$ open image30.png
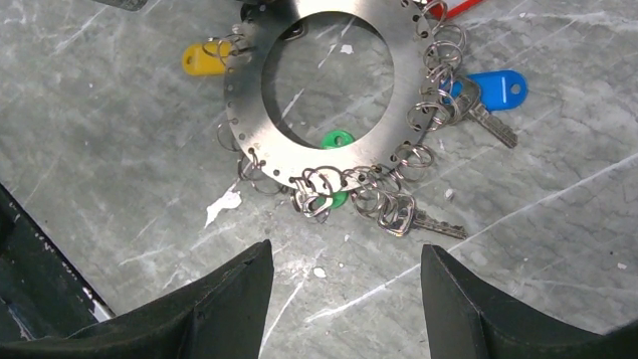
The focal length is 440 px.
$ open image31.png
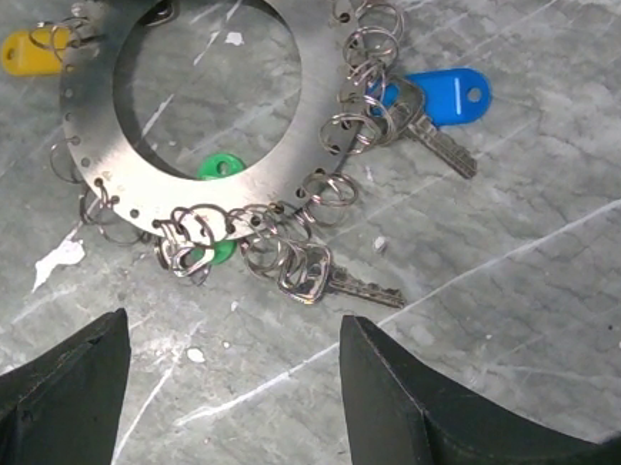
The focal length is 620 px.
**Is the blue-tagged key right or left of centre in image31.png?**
right

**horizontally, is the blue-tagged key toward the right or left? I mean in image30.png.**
right

